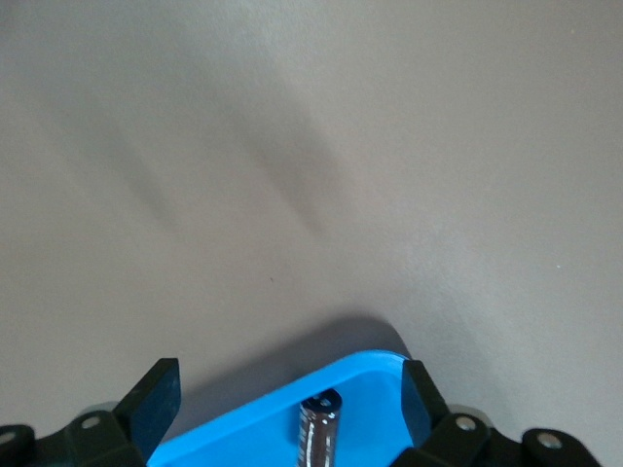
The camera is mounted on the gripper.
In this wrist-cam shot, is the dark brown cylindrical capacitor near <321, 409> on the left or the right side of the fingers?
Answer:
I'm going with right.
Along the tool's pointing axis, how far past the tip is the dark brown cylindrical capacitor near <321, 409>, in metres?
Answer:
Roughly 0.087 m ahead of the tips.
